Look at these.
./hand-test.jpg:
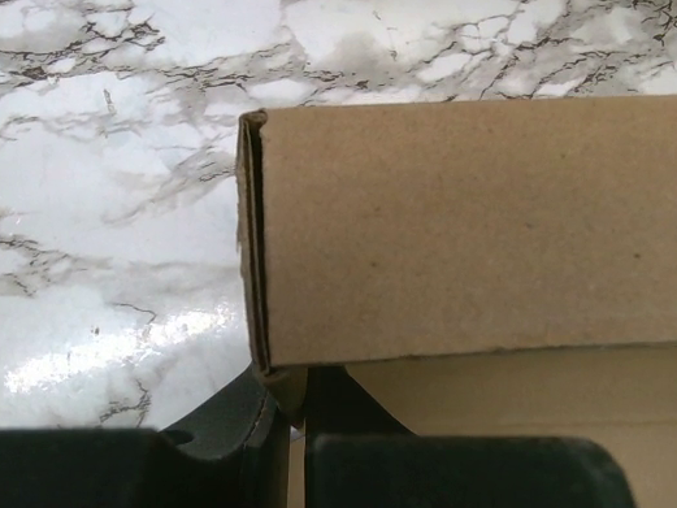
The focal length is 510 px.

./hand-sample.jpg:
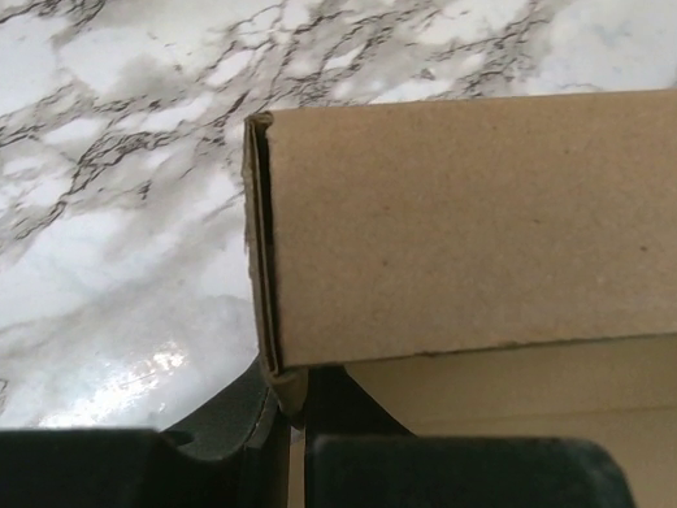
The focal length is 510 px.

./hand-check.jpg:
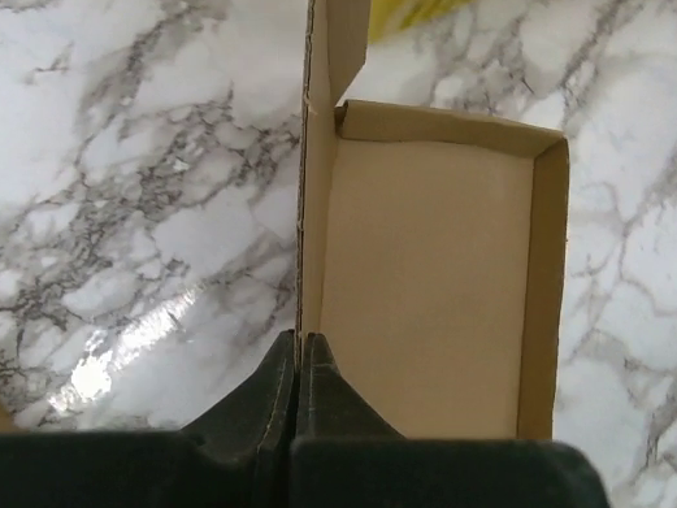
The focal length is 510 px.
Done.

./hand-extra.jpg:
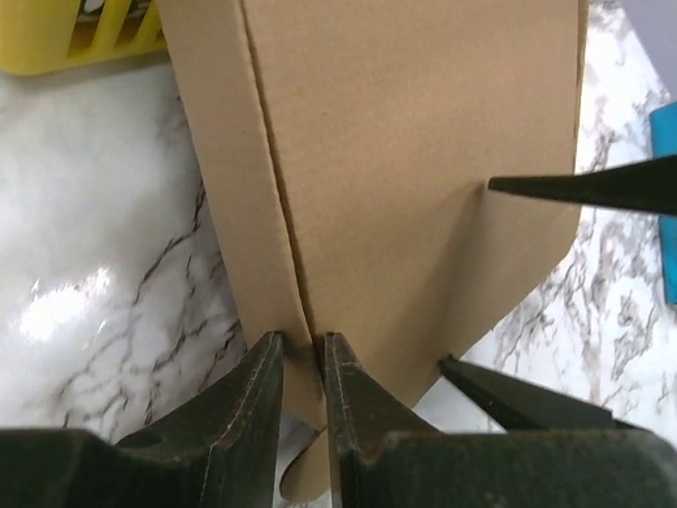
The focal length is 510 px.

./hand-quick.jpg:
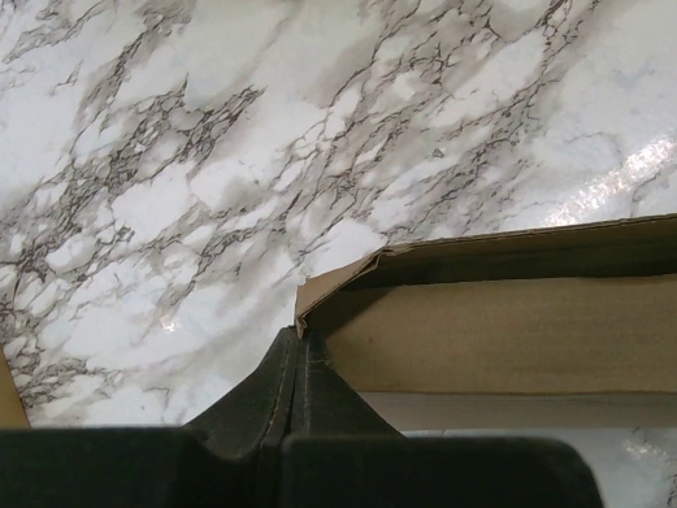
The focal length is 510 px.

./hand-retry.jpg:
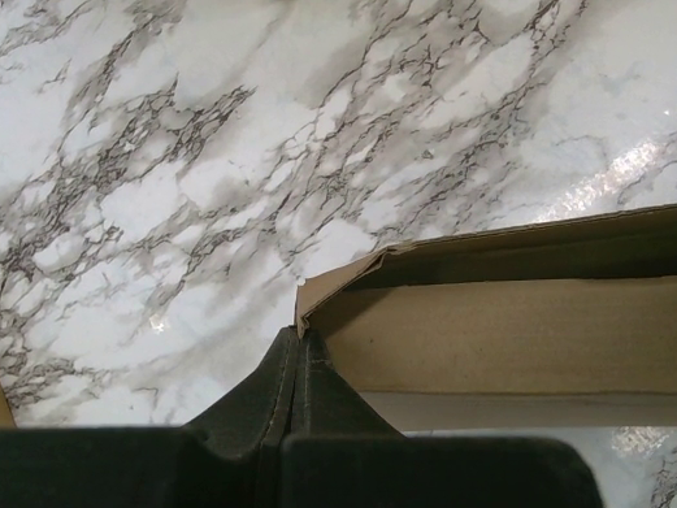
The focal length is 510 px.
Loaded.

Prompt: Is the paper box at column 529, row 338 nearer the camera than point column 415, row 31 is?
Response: Yes

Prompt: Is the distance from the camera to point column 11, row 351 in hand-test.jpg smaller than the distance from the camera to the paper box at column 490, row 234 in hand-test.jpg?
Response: No

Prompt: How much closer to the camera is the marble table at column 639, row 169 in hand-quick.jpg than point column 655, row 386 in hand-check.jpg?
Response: 87 mm

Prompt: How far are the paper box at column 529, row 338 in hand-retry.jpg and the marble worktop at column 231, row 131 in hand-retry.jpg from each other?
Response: 240 mm

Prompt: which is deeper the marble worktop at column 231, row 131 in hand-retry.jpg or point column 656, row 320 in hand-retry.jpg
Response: The marble worktop at column 231, row 131 in hand-retry.jpg

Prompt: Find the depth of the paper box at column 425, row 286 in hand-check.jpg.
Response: 314 mm

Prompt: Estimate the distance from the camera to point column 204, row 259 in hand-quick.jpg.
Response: 308 mm

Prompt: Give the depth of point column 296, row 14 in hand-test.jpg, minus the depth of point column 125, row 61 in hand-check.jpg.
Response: -87 mm

